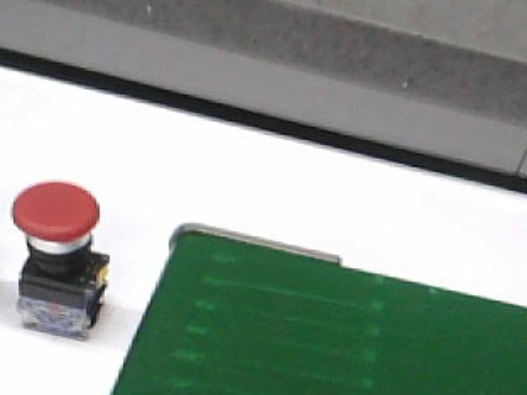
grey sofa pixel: not in frame
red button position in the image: column 58, row 213
